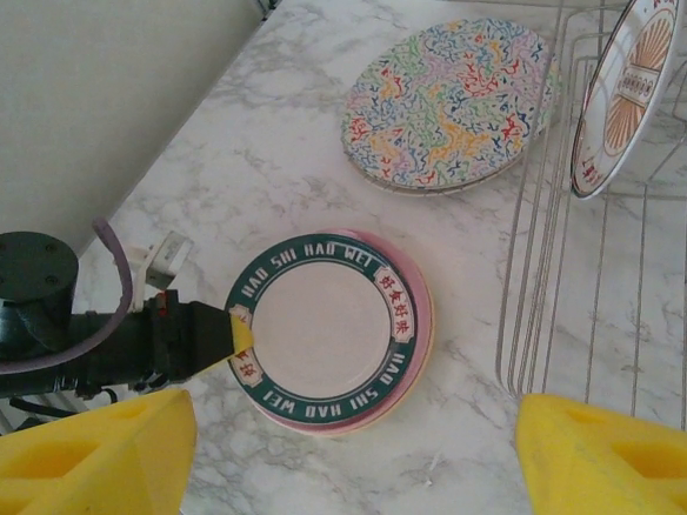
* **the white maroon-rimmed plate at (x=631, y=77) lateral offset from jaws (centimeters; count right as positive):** +22.7
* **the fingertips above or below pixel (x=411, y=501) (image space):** above
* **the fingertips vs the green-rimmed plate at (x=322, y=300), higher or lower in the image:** lower
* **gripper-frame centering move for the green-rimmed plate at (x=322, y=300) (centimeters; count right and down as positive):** (-3.5, +18.7)
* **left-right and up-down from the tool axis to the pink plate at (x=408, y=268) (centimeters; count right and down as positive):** (+4.9, +14.0)
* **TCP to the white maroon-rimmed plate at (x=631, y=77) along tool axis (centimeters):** 33.4
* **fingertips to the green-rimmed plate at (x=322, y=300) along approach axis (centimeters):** 33.7
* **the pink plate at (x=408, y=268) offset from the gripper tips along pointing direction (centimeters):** 32.0
